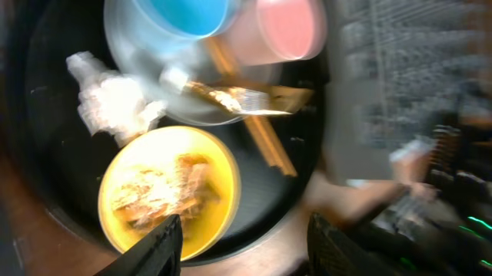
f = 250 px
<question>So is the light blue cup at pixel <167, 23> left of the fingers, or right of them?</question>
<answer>left</answer>
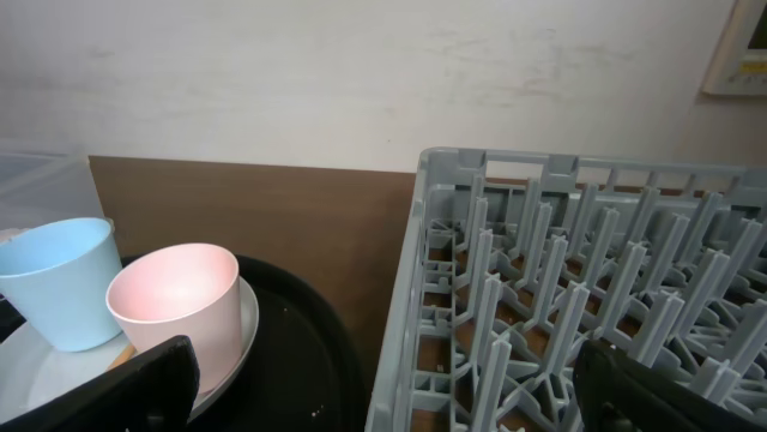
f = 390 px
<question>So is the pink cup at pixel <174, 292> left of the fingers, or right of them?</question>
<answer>left</answer>
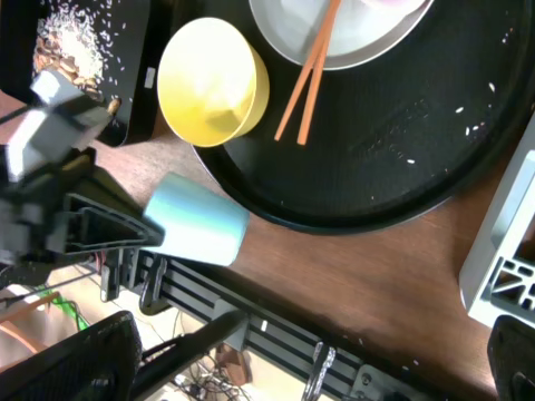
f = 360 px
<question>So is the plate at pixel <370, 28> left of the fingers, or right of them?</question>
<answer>right</answer>
